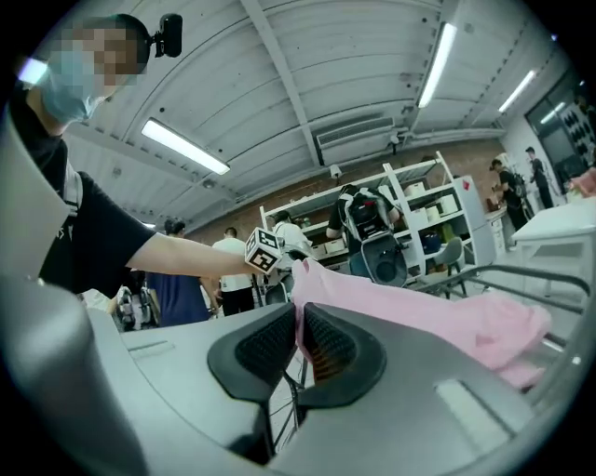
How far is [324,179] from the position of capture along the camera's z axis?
2593 mm

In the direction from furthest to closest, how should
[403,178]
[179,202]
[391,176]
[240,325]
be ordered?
1. [179,202]
2. [403,178]
3. [391,176]
4. [240,325]

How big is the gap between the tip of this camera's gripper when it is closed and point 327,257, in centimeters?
174.6

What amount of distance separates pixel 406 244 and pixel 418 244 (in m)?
0.235

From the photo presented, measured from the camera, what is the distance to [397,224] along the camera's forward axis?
6.041 ft

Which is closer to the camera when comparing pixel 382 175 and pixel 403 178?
pixel 382 175

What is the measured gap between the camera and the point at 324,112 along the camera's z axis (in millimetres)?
1600

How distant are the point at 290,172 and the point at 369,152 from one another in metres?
1.626

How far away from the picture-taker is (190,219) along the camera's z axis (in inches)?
139.61

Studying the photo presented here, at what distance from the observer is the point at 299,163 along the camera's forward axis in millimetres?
2632

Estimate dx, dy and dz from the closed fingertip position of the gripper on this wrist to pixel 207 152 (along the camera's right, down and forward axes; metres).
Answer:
(-1.111, -1.051, 1.263)

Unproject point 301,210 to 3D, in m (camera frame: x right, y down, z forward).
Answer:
(0.016, -0.411, 2.354)

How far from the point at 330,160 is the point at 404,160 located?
58.73 inches

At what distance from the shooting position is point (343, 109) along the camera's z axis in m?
1.561

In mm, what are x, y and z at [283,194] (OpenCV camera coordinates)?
(-341, -820, 2802)

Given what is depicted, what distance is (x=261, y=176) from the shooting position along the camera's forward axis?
274.6 centimetres

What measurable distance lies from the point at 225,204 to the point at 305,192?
6.380 ft

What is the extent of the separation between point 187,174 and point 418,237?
11.636ft

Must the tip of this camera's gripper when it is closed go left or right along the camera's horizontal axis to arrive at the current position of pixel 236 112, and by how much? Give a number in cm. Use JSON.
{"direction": "left", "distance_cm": 75.8}

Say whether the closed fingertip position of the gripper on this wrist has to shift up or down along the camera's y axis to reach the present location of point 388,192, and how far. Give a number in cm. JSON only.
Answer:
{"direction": "up", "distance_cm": 62.1}

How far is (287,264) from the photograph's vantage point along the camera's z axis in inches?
13.66

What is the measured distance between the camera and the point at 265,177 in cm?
281.3

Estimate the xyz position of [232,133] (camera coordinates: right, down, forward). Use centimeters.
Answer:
(-92.4, -138.3, 156.4)

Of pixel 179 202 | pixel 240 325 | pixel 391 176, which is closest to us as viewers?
pixel 240 325

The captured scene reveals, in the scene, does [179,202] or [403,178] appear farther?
[179,202]

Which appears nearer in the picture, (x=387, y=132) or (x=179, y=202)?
(x=387, y=132)

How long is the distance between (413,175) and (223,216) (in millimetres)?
4024
